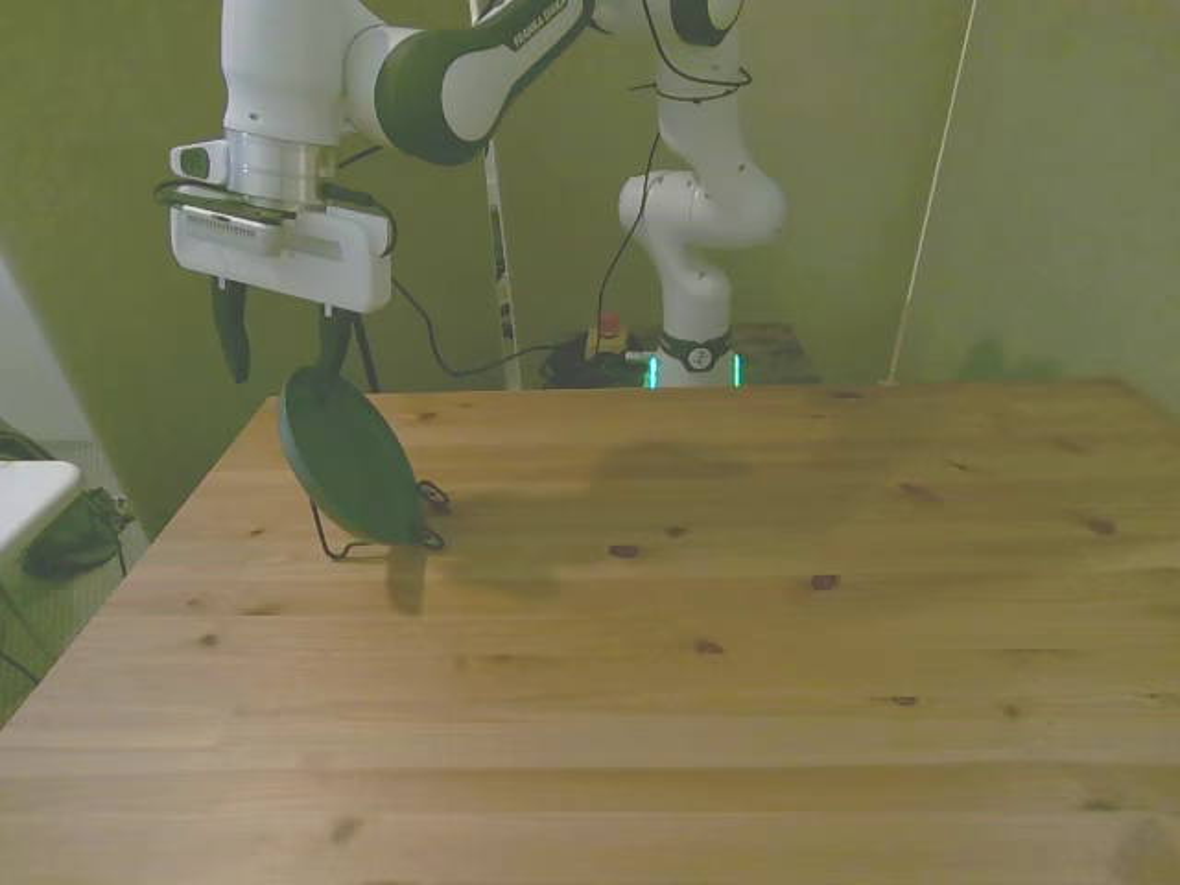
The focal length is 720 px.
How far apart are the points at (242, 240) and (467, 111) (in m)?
0.224
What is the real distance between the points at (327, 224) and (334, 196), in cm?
2.5
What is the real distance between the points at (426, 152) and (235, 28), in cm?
15.5
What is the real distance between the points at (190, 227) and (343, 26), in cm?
21.4
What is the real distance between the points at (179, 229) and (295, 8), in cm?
21.8
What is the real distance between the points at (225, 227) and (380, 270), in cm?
14.0
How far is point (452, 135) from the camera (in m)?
0.559
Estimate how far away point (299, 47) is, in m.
0.530
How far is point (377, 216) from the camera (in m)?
0.582
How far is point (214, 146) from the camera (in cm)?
56.4
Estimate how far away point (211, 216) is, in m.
0.612
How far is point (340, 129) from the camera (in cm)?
60.1
